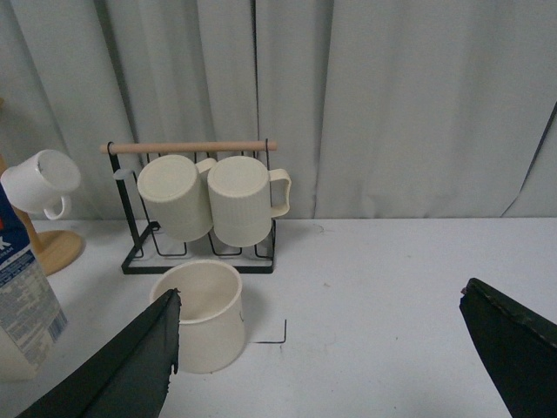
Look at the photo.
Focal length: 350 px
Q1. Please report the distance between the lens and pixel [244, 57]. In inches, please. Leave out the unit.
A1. 18.1

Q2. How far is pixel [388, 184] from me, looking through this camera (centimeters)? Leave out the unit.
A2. 57.6

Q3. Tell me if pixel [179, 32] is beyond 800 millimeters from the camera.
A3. Nope.

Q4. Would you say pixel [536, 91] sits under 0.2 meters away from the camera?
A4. Nope.

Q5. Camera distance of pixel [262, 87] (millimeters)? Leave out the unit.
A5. 482

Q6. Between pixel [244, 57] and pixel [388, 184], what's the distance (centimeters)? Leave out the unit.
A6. 30.2

